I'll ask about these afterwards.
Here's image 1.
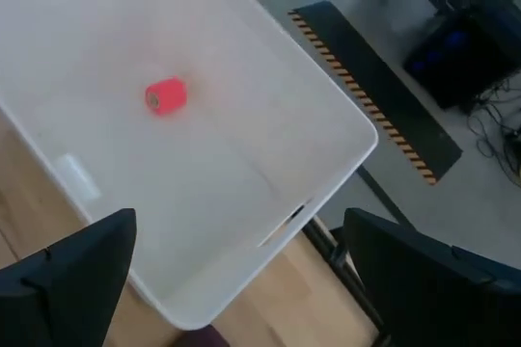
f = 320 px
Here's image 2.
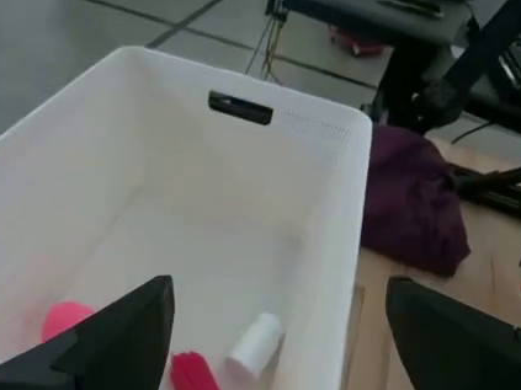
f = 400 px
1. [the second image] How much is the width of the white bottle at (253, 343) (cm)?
4.0 cm
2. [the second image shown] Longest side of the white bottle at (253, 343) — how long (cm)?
7.6 cm
